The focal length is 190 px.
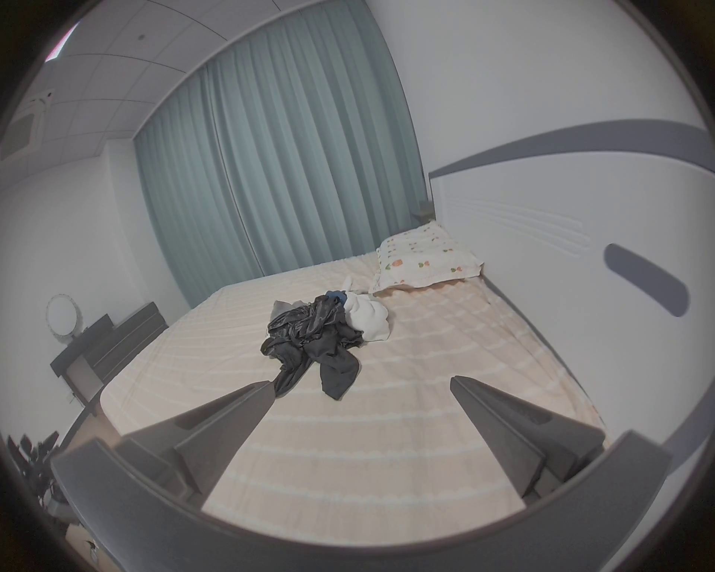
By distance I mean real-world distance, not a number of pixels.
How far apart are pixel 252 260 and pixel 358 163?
1.406 m

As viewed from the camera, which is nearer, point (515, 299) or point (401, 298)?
point (515, 299)

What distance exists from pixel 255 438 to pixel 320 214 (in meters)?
1.608

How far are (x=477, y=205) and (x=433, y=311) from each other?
0.406 meters

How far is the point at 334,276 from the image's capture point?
3.680ft

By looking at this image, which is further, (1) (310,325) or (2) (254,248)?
(2) (254,248)

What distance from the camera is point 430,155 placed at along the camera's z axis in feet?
3.360

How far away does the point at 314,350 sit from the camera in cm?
52.9

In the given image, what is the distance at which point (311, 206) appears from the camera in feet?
5.199

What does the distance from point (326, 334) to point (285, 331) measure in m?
0.156

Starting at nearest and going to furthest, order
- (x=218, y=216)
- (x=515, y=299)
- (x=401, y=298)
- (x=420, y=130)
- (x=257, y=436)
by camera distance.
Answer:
(x=257, y=436), (x=515, y=299), (x=401, y=298), (x=420, y=130), (x=218, y=216)

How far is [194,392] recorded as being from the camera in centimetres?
49.1

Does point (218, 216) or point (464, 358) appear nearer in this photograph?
point (464, 358)

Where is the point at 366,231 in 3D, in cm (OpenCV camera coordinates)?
(8.5, -48.4, 163.7)

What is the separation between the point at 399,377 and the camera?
0.417 m

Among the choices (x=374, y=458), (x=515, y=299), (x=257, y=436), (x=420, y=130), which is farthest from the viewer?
(x=420, y=130)

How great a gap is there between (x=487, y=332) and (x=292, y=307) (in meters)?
0.647

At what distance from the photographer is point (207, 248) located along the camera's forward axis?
188.9 centimetres

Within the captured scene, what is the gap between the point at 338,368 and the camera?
0.470 meters

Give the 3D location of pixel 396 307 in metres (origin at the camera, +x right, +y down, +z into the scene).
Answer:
(0.139, 0.072, 0.668)

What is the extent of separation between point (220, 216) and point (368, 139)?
5.358ft

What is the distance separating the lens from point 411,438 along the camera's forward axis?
0.285m

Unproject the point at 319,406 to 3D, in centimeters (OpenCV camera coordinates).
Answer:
(-8.5, 27.3, 39.4)
